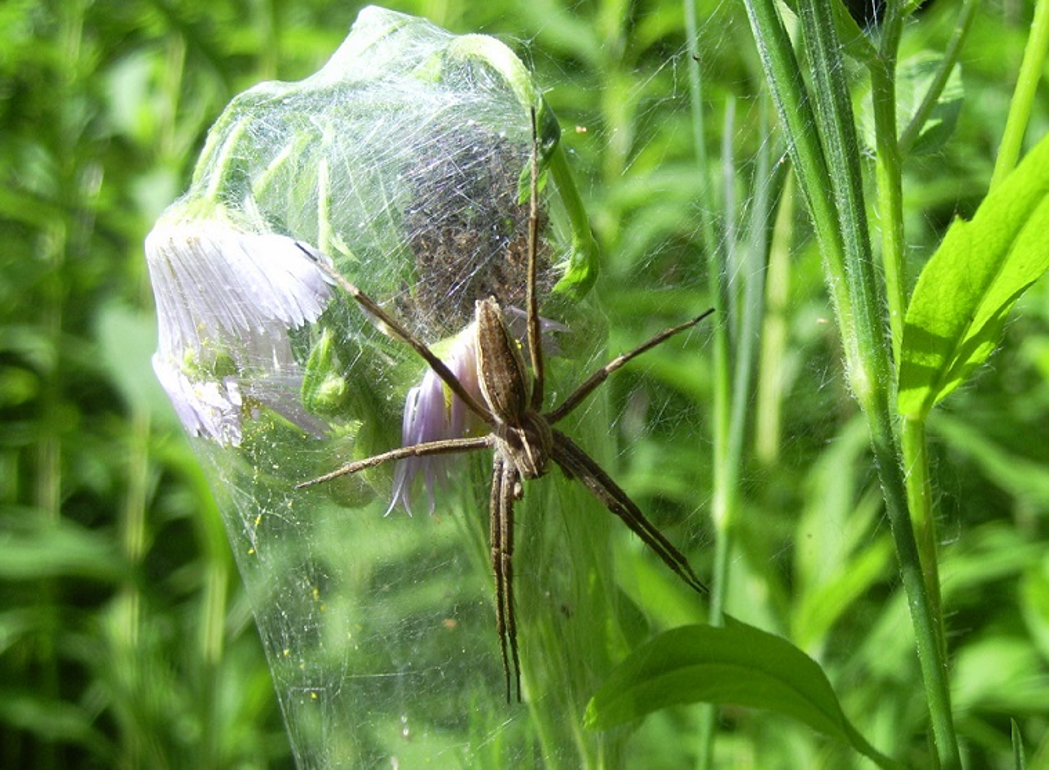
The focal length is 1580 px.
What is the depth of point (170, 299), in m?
0.125
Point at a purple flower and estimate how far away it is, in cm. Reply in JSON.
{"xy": [231, 322], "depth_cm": 12.2}
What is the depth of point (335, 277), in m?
0.119
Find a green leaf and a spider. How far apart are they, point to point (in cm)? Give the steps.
Green leaf: pixel (723, 680), depth ≈ 11.2 cm
Spider: pixel (520, 430), depth ≈ 12.6 cm
Gap in the image plane ≈ 2.3 cm
Depth gap = 12.6 - 11.2 = 1.4 cm
Total distance = sqrt(gap in the image plane^2 + depth gap^2) = sqrt(2.3^2 + 1.4^2) = 2.7 cm
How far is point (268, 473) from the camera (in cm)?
13.0
